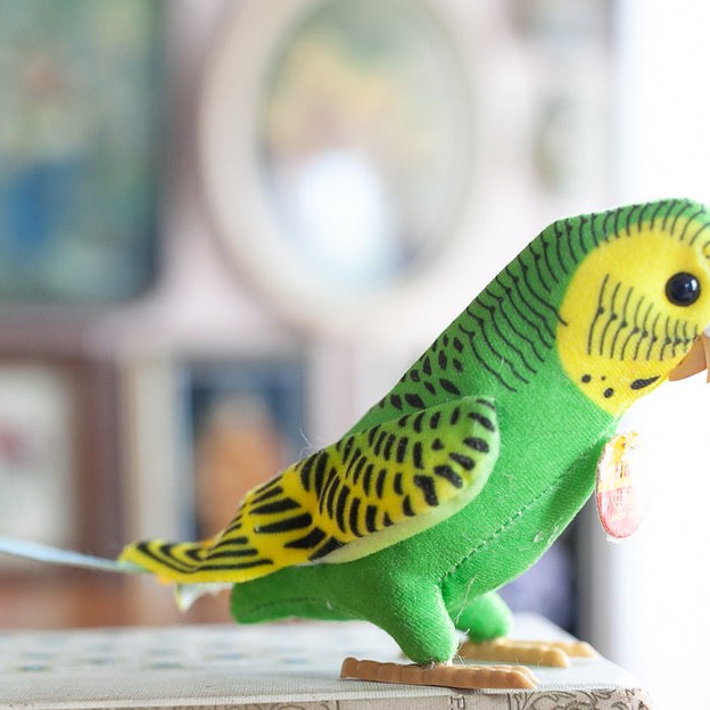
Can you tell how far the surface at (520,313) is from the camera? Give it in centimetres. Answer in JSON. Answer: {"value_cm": 26.2}
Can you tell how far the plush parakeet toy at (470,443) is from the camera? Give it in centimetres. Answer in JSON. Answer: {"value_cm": 24.9}
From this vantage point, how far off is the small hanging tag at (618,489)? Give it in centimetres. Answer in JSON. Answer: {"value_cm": 27.0}
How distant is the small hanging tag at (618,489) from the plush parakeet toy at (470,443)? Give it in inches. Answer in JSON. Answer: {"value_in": 1.4}
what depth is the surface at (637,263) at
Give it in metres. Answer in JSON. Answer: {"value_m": 0.256}
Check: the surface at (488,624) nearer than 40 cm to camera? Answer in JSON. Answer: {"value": true}
